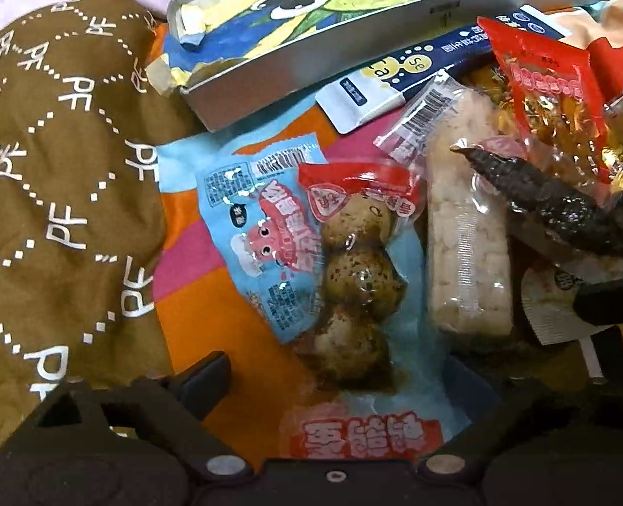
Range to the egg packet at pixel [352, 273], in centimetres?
The egg packet at pixel [352, 273] sits about 14.3 cm away.
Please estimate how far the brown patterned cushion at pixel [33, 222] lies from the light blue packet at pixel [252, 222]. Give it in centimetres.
Straight line: 13.5 cm.
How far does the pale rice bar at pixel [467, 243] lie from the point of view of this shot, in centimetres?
The pale rice bar at pixel [467, 243] sits about 13.9 cm away.
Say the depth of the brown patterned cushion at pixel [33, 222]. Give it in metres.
Around 0.172 m.
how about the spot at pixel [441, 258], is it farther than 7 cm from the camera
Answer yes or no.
Yes
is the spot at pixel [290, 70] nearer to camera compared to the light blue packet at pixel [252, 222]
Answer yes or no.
No
